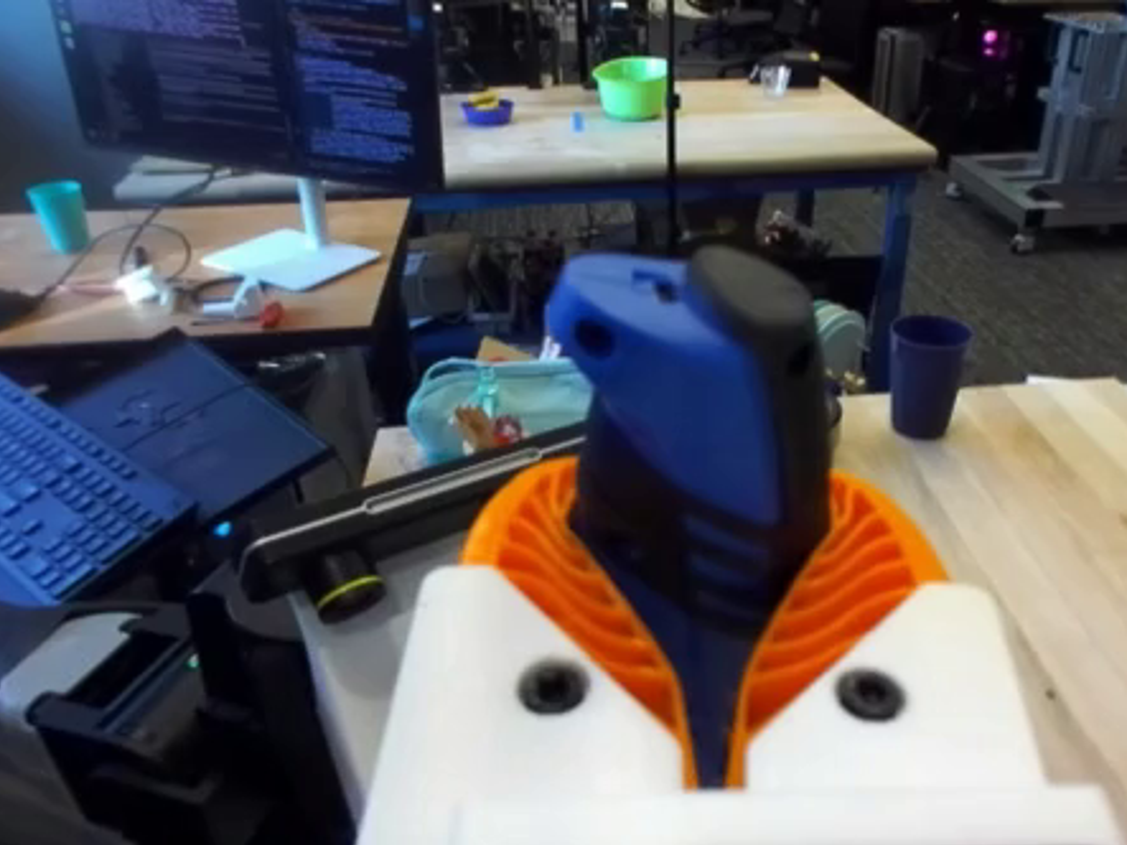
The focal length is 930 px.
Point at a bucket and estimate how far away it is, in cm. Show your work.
Pixel: (629, 77)
Edge pixels: (599, 89), (665, 89)
Span in the image = 665 − 599 = 66 px
Real span ≈ 17.5 cm
Depth = focal length × real span ÷ span in the image = 930 × 17.5 ÷ 66 = 246.6 cm
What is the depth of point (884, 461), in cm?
88.5
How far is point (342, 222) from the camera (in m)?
1.809
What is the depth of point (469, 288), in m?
2.962
